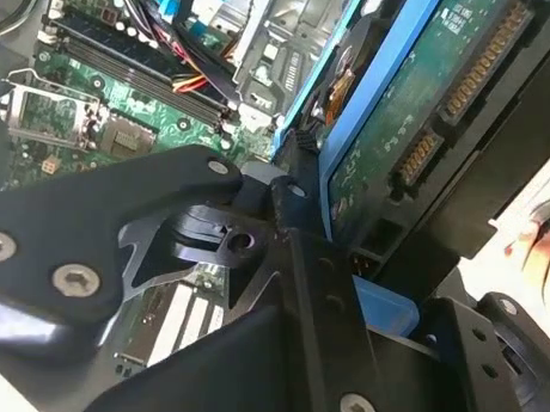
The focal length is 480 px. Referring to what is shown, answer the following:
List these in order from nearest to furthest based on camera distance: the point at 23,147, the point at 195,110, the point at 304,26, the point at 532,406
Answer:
the point at 532,406 → the point at 304,26 → the point at 195,110 → the point at 23,147

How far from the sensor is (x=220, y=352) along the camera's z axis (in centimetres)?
6.9

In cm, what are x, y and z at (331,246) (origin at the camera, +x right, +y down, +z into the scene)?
(1.2, 0.8, 9.5)

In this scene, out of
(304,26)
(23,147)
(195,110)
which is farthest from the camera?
(23,147)

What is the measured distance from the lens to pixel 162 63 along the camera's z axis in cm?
37.1

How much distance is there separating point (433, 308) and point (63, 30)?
1.160ft

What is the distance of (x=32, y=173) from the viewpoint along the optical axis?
1.474ft

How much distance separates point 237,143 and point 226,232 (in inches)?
12.35

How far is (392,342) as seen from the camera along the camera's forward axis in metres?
0.089

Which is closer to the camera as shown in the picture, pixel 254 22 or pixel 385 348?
pixel 385 348

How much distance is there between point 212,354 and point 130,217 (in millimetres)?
29

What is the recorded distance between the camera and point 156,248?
0.100m

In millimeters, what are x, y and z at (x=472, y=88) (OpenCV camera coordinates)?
(39, -23, 92)

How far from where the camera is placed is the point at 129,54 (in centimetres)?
36.4

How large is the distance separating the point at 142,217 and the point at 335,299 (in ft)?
0.121

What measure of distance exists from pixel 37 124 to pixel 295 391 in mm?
420

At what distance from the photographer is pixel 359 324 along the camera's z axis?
77 millimetres

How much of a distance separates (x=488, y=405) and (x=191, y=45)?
0.286m

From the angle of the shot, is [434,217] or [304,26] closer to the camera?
[434,217]

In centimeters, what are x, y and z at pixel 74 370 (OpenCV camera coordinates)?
(-2.7, 2.2, 6.6)

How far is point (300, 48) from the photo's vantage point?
0.761 feet

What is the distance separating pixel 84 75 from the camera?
1.297 ft

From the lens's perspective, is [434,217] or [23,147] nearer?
[434,217]
